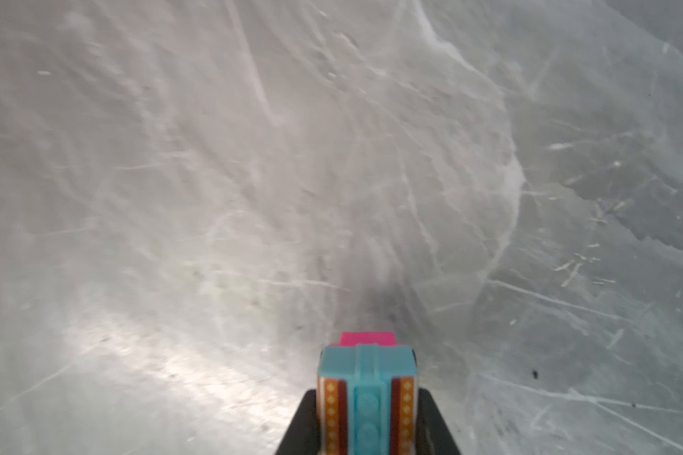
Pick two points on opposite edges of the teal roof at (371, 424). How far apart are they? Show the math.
Real span ≈ 2.3 cm
Edge pixels: (320, 424), (414, 424)
Apparent span = 414 - 320 = 94 px
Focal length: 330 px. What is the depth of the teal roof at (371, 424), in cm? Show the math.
Depth = focal length · real span / apparent span = 330 · 2.3 / 94 = 8.1 cm
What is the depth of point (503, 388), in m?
0.145
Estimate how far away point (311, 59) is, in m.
0.139
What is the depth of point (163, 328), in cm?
13.5
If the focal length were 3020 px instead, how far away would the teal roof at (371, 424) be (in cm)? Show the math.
Depth = focal length · real span / apparent span = 3020 · 2.3 / 94 = 73.9 cm
